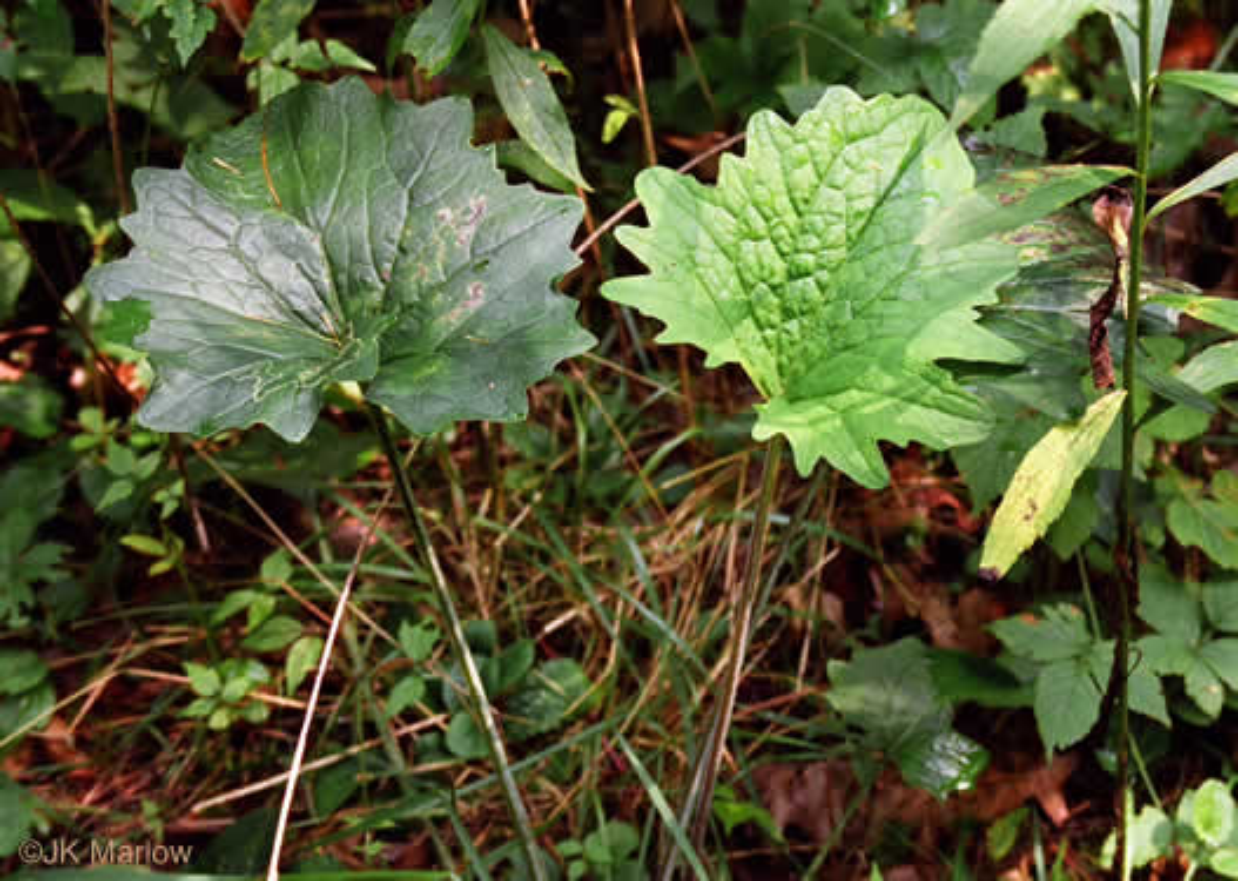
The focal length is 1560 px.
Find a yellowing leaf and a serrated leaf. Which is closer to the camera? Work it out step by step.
Yellowing leaf: pixel (1046, 485), depth ≈ 52.0 cm
Serrated leaf: pixel (346, 271), depth ≈ 59.4 cm
Comparison: 52.0 < 59.4
Closer to the camera: yellowing leaf
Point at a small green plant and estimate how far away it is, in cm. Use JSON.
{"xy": [226, 691], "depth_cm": 70.8}
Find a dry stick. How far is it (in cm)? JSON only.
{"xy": [318, 764], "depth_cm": 69.0}
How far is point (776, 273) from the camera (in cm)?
57.9
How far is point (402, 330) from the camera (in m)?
0.580
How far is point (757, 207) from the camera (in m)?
0.581
